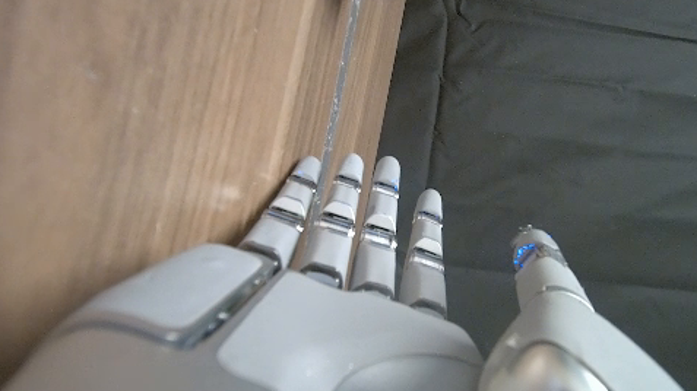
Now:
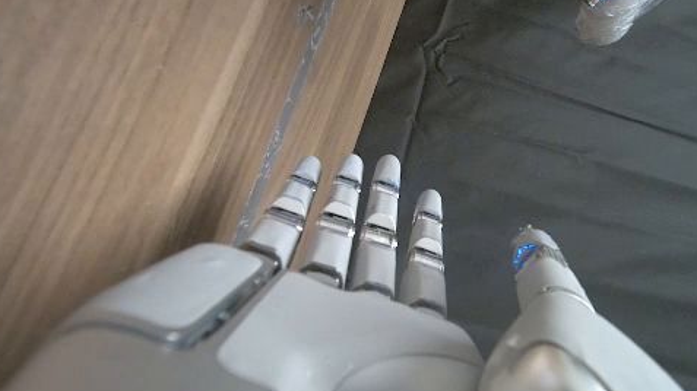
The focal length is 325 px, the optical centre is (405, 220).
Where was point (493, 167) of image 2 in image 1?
[529, 112]
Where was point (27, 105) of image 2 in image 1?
[167, 80]
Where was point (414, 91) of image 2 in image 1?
[438, 43]
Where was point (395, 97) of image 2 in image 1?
[419, 53]
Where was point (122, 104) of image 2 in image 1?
[231, 75]
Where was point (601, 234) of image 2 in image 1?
[649, 166]
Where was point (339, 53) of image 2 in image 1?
[373, 8]
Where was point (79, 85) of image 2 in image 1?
[202, 54]
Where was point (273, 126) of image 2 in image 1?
[332, 93]
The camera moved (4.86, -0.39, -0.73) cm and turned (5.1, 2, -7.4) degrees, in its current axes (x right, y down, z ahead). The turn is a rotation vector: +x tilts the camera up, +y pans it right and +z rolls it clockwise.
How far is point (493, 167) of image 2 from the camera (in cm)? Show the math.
Same point in image 1: (529, 112)
Lens distortion: small, but non-square pixels can throw off triangulation
Depth by eye ≈ 53.4 cm
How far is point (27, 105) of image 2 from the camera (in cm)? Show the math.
Same point in image 1: (167, 80)
Lens distortion: small, but non-square pixels can throw off triangulation
Depth by eye ≈ 9.5 cm
